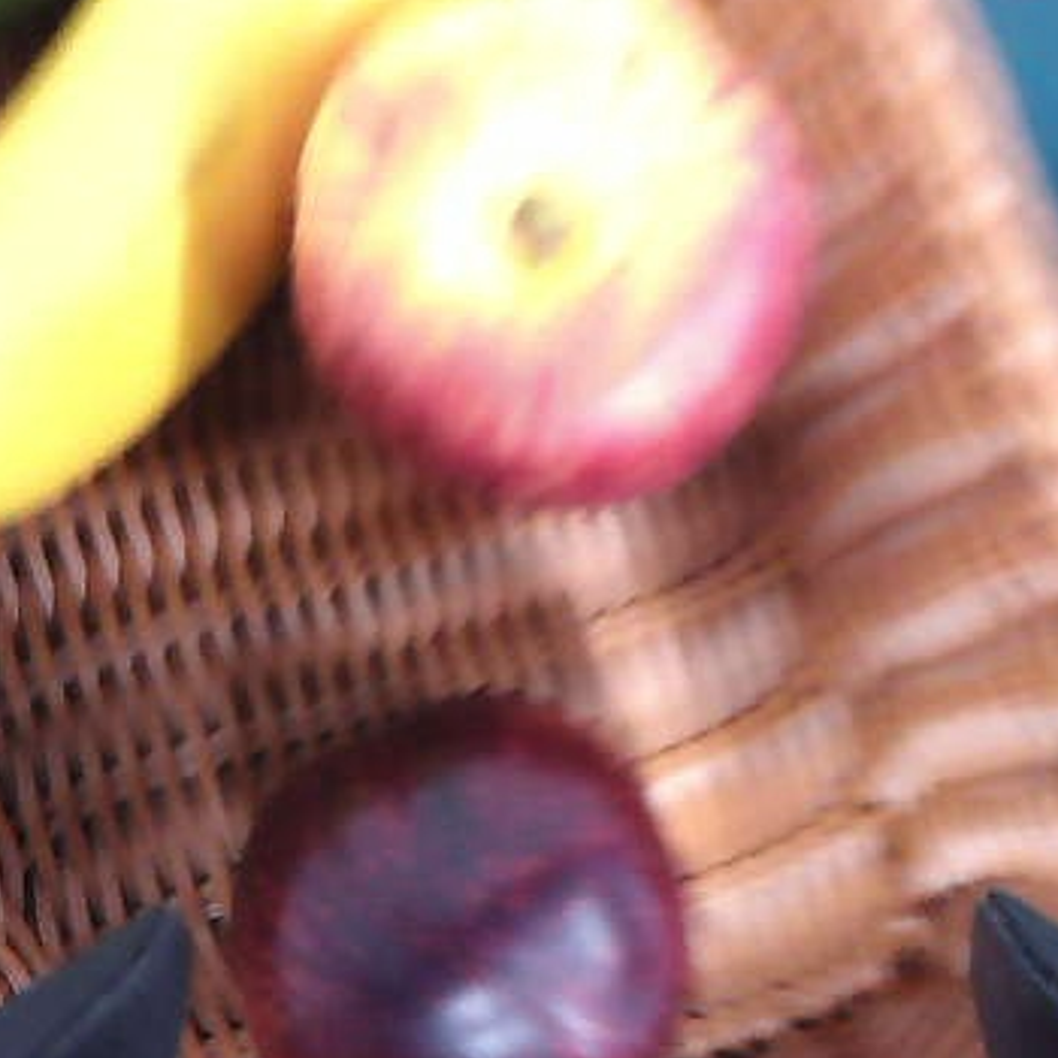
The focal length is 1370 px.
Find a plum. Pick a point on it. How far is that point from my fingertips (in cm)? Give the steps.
Where the fingertips would meet: at (596, 939), depth ≈ 12.3 cm
Plum: at (460, 926), depth ≈ 15.4 cm
Forward = object depth - fingertip depth = 15.4 - 12.3 = 3.1 cm
Right of the fingertips ≈ -1.5 cm
Down from the fingertips ≈ 0.6 cm
Straight-line distance = √(forward² + right² + down²) = √(3.1² + (-1.5)² + 0.6²) = 3.5 cm
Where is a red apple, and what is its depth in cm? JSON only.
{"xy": [548, 219], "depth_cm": 16.3}
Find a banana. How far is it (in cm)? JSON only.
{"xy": [52, 276], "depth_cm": 16.8}
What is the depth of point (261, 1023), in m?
0.166
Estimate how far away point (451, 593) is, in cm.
22.3
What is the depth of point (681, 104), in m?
0.163
